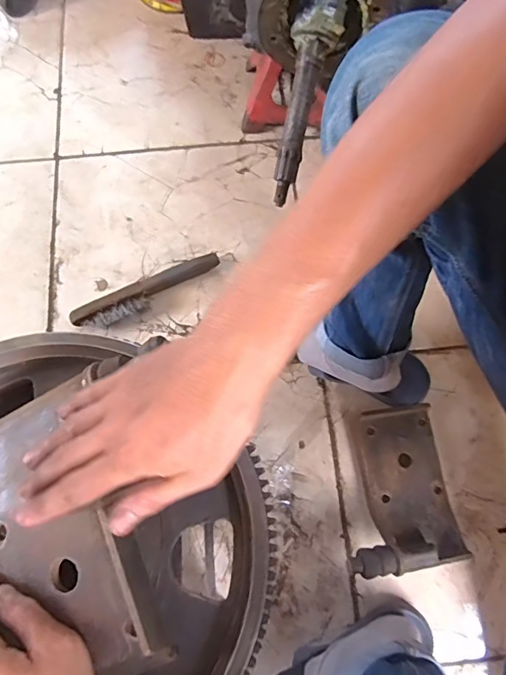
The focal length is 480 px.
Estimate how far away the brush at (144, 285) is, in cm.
74.9
